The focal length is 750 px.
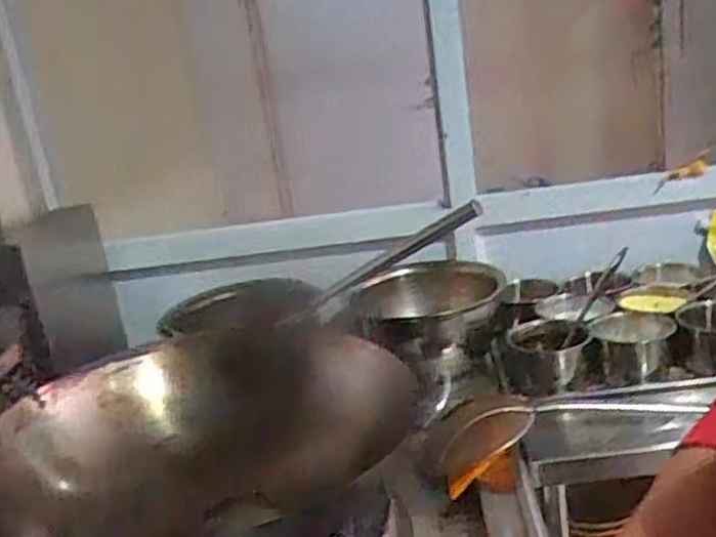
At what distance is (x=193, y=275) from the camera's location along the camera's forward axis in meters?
1.622

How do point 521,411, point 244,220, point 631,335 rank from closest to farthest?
point 521,411, point 631,335, point 244,220

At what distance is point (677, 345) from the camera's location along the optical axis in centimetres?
117.7

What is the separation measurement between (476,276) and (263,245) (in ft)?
1.464

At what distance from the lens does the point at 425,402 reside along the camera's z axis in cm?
127.2

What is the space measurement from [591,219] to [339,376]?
2.163 ft

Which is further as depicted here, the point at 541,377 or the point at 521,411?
the point at 541,377

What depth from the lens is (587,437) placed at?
107.3cm

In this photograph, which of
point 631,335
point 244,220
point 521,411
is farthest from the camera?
point 244,220

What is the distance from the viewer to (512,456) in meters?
1.041

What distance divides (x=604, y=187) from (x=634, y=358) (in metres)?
0.424

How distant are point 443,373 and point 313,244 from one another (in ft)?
1.259

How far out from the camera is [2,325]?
130.2 centimetres

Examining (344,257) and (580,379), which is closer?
(580,379)

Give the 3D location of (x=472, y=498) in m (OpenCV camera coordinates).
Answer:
(0.155, 0.311, 1.013)

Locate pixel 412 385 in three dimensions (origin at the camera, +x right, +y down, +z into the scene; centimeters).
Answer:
(9.0, 19.3, 123.6)

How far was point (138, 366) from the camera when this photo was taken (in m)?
1.128

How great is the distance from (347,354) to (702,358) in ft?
1.827

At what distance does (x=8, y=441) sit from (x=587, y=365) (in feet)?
2.731

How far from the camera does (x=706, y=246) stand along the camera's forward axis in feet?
4.572

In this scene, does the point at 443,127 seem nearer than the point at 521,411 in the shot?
No

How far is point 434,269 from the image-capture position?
1.441 meters

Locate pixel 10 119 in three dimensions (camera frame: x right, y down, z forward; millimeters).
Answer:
(-570, -245, 1266)
